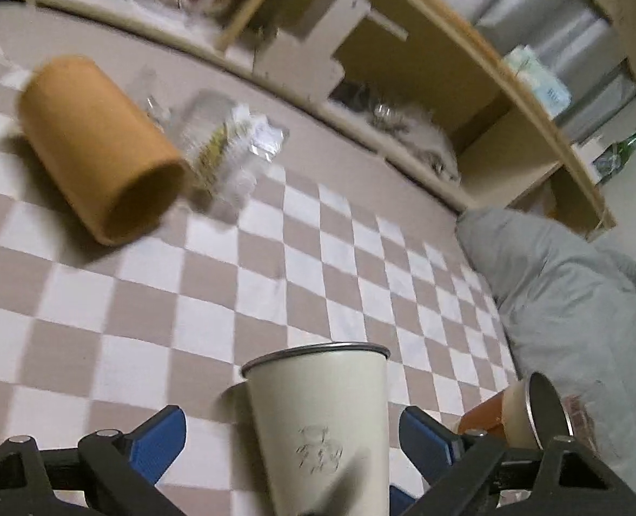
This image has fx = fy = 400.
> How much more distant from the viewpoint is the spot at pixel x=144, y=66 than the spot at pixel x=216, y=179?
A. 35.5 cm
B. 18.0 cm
B
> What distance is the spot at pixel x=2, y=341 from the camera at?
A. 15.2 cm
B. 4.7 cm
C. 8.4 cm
A
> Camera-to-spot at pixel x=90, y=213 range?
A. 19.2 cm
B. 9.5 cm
A
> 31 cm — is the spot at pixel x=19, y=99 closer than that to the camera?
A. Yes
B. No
A
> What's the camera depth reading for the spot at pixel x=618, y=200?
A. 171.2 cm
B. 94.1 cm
B
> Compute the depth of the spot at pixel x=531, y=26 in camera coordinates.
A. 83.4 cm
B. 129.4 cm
A
